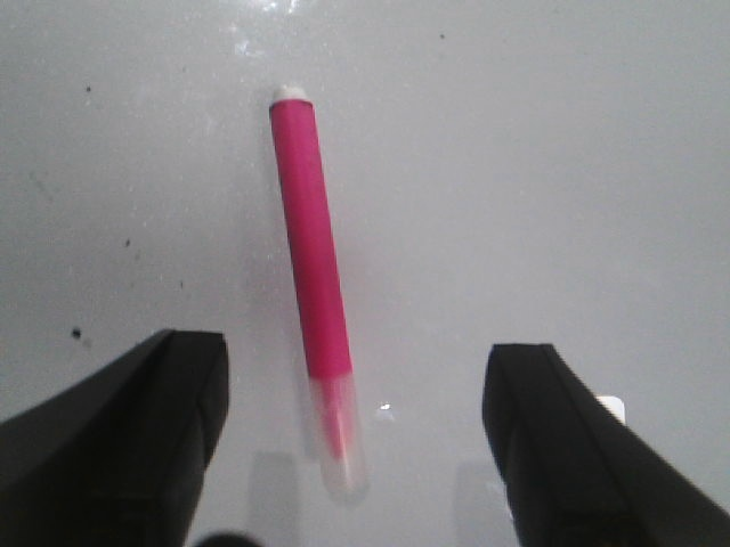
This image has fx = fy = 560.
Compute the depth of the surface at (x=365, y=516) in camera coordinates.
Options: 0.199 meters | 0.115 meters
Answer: 0.199 meters
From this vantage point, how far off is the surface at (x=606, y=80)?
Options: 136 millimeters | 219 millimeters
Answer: 219 millimeters
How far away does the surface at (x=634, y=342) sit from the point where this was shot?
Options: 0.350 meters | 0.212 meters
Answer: 0.212 meters
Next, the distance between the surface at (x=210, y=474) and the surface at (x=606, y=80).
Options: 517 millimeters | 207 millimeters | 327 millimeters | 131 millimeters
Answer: 207 millimeters
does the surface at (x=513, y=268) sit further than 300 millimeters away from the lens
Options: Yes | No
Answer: No
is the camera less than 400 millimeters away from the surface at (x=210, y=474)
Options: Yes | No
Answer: Yes
